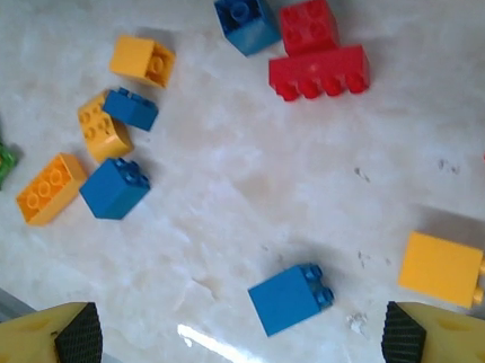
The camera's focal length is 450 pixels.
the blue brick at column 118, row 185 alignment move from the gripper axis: 3.7 inches to the left, 3.8 inches down
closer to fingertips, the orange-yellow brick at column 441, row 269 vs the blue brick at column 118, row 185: The orange-yellow brick
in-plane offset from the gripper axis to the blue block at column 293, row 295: 1.3 inches to the right, 4.8 inches down
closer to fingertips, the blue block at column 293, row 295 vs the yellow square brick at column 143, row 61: The blue block
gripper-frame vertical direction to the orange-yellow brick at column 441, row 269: Down
